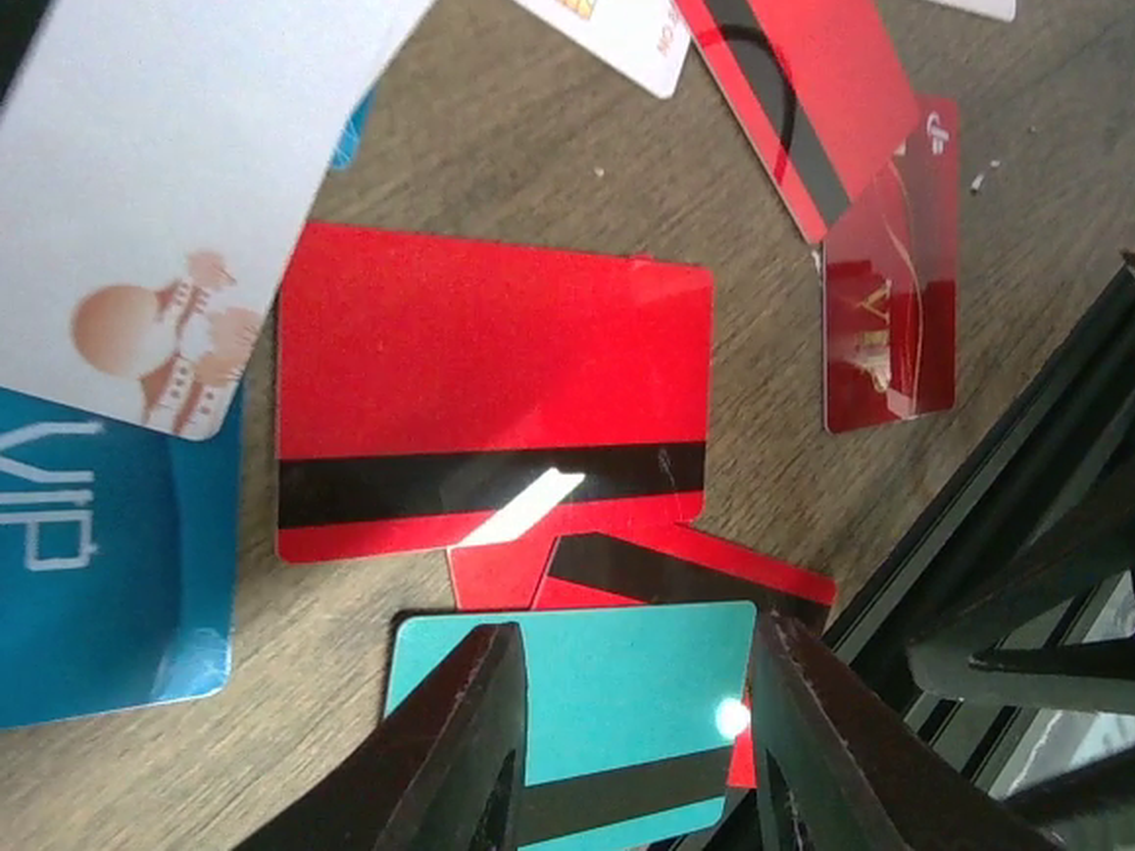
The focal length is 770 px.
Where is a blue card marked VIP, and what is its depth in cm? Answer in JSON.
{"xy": [97, 575], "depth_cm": 10.7}
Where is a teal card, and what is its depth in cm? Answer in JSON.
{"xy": [589, 685], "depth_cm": 15.6}
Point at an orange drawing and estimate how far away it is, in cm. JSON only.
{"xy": [122, 332], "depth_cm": 10.6}
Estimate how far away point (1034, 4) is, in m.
0.23
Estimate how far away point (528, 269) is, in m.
0.14
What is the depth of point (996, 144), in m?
0.22
